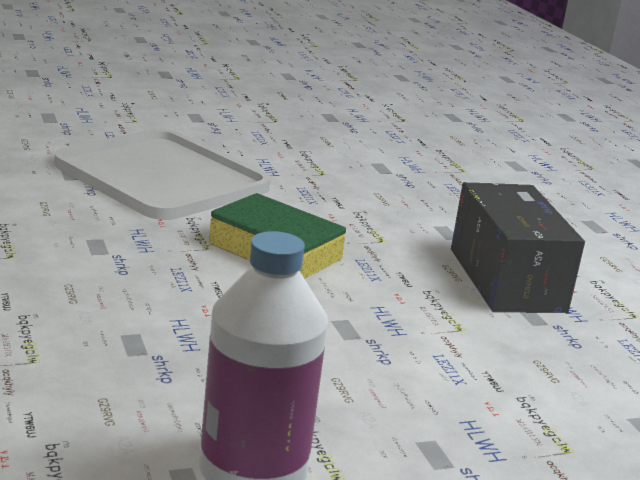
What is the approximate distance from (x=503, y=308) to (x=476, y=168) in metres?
0.34

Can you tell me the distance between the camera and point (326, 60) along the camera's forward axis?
5.160 ft

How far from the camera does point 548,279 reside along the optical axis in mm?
914

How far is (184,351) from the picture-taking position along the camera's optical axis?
0.81 metres

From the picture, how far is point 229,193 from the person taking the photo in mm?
1057

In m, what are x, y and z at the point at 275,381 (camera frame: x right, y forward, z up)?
(-0.025, 0.627, -0.080)

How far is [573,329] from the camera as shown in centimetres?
90.7

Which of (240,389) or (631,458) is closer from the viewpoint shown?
(240,389)

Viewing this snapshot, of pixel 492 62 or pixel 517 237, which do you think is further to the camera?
pixel 492 62

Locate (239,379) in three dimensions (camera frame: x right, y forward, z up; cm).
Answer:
(-4.5, 62.9, -7.9)

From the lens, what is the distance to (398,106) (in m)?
1.41

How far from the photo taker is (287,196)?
43.15 inches

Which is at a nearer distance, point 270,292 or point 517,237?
point 270,292

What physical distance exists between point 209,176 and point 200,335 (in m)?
0.32

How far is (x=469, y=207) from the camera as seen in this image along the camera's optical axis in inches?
38.44

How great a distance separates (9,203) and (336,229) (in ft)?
0.98

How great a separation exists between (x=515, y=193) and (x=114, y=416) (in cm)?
43.2
